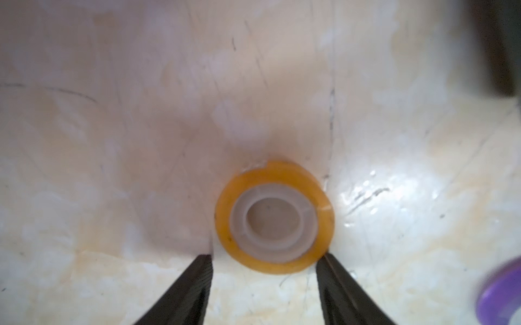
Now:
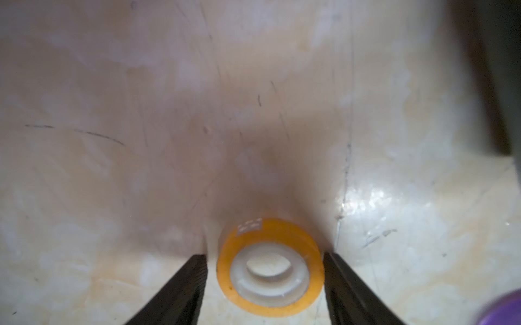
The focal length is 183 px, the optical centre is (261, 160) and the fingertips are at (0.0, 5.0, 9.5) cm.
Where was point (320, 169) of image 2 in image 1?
[302, 121]
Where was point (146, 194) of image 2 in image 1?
[123, 156]
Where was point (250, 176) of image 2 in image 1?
[228, 132]
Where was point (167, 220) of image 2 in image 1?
[146, 185]
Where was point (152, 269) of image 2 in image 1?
[135, 240]
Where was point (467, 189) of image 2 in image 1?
[465, 137]
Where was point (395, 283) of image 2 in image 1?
[389, 250]
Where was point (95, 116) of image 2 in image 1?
[64, 71]
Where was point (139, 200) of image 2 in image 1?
[117, 164]
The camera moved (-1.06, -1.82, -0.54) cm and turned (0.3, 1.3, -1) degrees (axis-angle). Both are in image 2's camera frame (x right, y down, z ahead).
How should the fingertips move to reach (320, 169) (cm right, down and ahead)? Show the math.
In image 1: (302, 121)
Lens distortion: small
With the camera's turn undone = (302, 121) rotated by (-0.3, -1.3, 1) degrees = (298, 123)
Parallax in y = 123 − 169 = -46 px
Pixels from centre = 123 − 160 = -37 px
Depth = (focal length × move down − pixels from centre × move ahead) / parallax = (183 × (-1.82) − (-37) × (-0.54)) / (-46) = (-333.06 − 19.98) / (-46) = -353.04 / (-46) = 7.7 cm
Right of the camera = (x − centre x) × depth / focal length = (320 − 261) × 7.7 / 183 = 2.5 cm
Down from the camera = (y − centre y) × depth / focal length = (169 − 160) × 7.7 / 183 = 0.4 cm
Offset = (right, down, depth) − fingertips = (2.5, 0.4, 7.7) − (0.0, 5.0, 9.5) = (2.5, -4.6, -1.8) cm
Would the fingertips close on that exact spot? no
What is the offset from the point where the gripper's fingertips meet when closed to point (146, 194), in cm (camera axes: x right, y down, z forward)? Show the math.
In image 1: (123, 156)
Lens distortion: small
With the camera's turn undone = (123, 156) rotated by (-0.3, -1.3, 1) degrees = (116, 154)
Parallax in y = 154 − 194 = -40 px
Pixels from centre = 154 − 160 = -6 px
Depth = (focal length × move down − pixels from centre × move ahead) / parallax = (183 × (-1.82) − (-6) × (-0.54)) / (-40) = (-333.06 − 3.24) / (-40) = -336.3 / (-40) = 8.4 cm
Right of the camera = (x − centre x) × depth / focal length = (146 − 261) × 8.4 / 183 = -5.3 cm
Down from the camera = (y − centre y) × depth / focal length = (194 − 160) × 8.4 / 183 = 1.6 cm
Offset = (right, down, depth) − fingertips = (-5.3, 1.6, 8.4) − (0.0, 5.0, 9.5) = (-5.3, -3.4, -1.1) cm
Would the fingertips close on that exact spot? no
